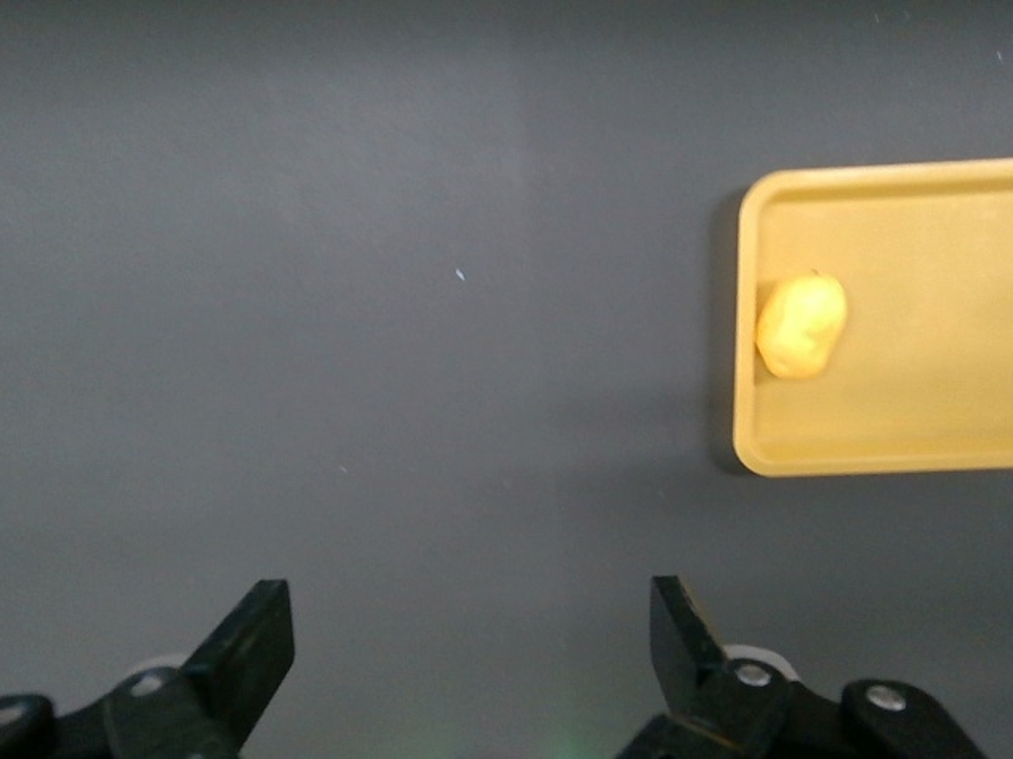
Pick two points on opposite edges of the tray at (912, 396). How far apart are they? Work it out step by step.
Real size: about 26.1 cm
Edge pixels: (872, 168), (872, 472)
Size in pixels = 472 - 168 = 304 px
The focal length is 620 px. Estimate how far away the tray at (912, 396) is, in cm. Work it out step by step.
Depth = focal length * real size / size in pixels = 620 * 26.1 / 304 = 53.2 cm
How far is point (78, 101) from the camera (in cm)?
52.7
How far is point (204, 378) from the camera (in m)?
0.576
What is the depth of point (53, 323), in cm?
57.1
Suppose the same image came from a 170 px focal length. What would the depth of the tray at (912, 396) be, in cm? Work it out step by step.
Depth = focal length * real size / size in pixels = 170 * 26.1 / 304 = 14.6 cm
